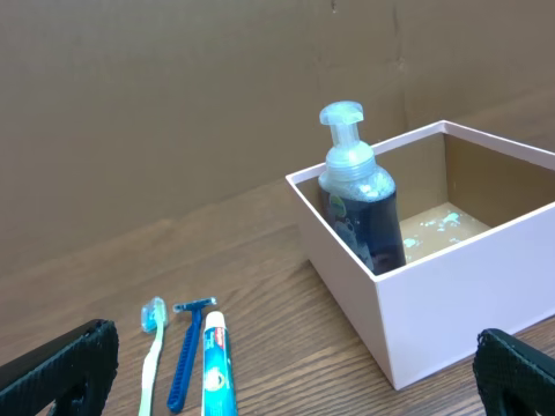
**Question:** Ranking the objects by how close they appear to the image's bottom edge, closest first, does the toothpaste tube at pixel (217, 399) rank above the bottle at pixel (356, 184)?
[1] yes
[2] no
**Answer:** 1

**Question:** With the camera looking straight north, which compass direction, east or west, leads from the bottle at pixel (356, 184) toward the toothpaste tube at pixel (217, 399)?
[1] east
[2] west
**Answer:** 2

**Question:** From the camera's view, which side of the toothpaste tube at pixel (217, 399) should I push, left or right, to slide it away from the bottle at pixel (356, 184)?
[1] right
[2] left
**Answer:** 1

